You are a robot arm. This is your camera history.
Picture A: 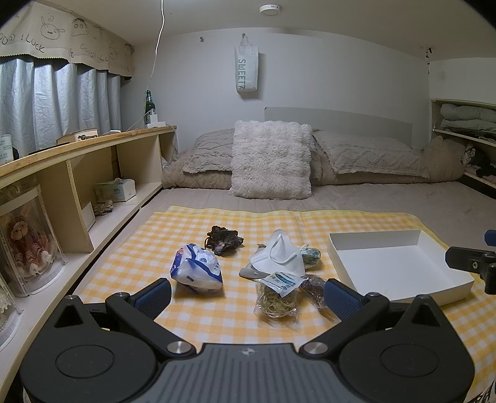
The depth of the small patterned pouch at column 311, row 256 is 505 millimetres.
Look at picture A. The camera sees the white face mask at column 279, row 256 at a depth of 525 millimetres.
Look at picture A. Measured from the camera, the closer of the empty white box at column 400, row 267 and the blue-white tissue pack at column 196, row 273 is the blue-white tissue pack.
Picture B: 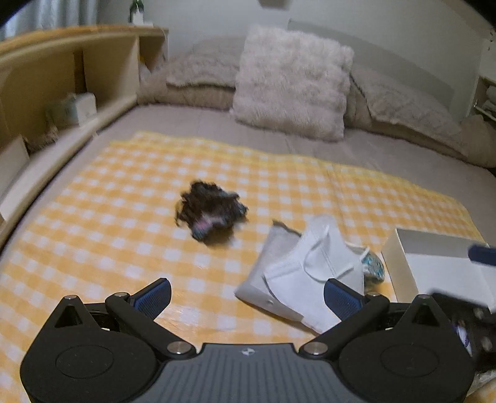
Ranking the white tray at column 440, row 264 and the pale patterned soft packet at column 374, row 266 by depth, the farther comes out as the white tray.
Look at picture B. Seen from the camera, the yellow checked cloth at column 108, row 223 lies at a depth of 290 millimetres.
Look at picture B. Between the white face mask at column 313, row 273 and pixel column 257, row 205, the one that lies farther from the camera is pixel column 257, row 205.
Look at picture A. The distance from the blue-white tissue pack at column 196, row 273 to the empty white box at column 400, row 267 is 483 millimetres.
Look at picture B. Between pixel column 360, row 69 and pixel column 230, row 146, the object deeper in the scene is pixel column 360, row 69.
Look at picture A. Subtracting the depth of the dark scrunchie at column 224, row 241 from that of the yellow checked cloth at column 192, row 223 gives 155 millimetres.
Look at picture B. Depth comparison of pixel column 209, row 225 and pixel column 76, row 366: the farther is pixel column 209, row 225.
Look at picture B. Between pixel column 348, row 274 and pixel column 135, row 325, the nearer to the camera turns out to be pixel column 135, row 325.
